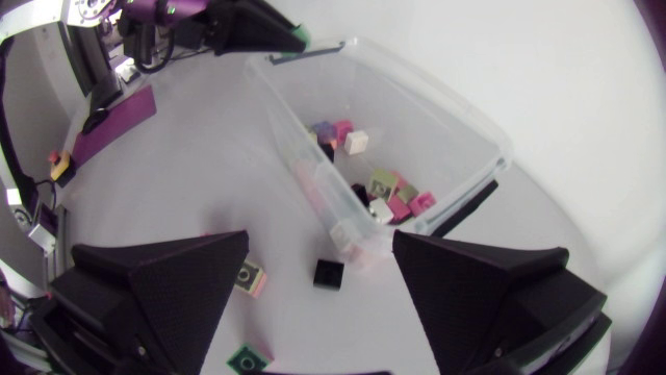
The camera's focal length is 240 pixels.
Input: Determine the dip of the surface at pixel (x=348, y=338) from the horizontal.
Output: 0 deg
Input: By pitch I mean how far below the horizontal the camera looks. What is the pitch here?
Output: 54 deg
